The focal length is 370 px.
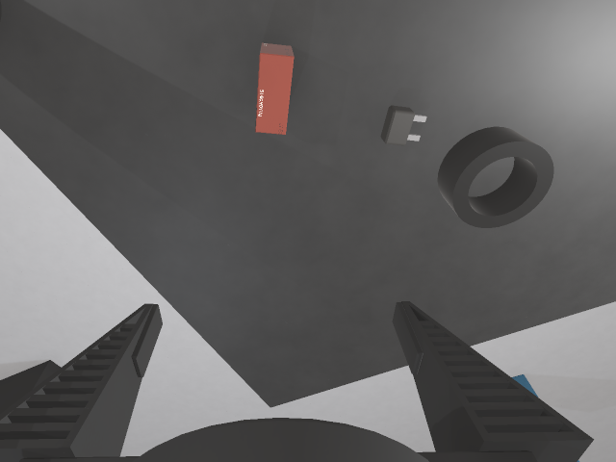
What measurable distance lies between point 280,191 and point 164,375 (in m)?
2.031

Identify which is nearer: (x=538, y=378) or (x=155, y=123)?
(x=155, y=123)

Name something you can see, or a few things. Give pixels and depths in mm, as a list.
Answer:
- box (273,88): 336 mm
- charger (399,125): 410 mm

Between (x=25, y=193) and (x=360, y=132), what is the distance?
153.0cm

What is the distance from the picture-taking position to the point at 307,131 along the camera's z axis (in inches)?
16.86

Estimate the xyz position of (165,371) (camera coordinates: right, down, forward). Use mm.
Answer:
(-833, 811, 2074)

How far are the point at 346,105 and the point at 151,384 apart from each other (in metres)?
2.248

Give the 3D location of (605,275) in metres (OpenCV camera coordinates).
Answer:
(0.456, 0.068, 0.598)

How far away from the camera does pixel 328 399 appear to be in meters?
2.343

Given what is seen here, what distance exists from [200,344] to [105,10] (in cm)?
186.4

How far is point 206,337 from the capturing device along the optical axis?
61.4cm

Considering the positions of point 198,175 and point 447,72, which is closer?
point 447,72

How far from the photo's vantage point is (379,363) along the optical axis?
0.686 metres

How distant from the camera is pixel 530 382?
93.37 inches

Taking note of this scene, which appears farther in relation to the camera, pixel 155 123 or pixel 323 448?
pixel 155 123

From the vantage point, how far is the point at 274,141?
1.415 ft

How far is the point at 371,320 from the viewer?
618mm

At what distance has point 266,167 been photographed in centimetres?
45.0
